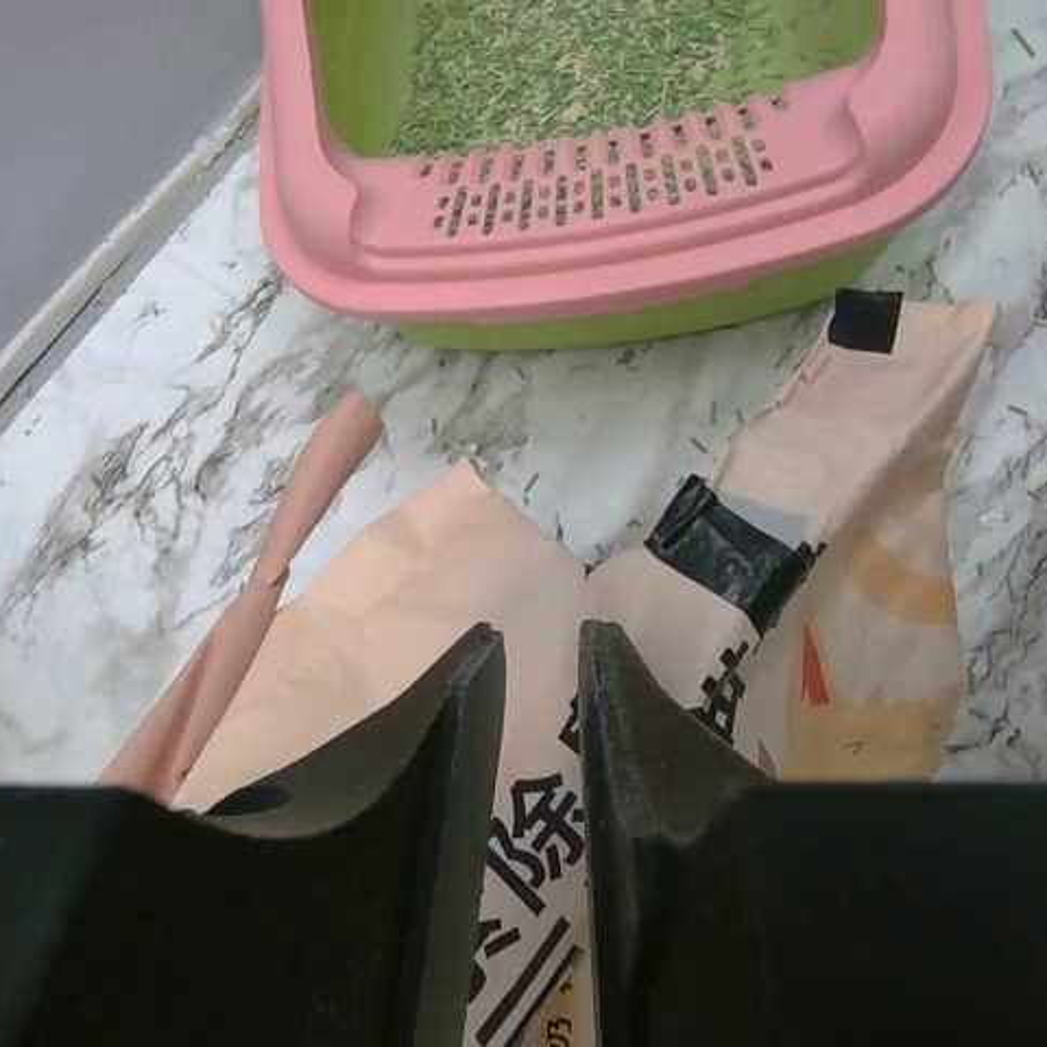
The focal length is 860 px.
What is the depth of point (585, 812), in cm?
13.6
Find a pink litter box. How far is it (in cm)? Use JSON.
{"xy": [731, 212], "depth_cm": 28.6}
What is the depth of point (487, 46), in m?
0.45
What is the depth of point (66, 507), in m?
0.42
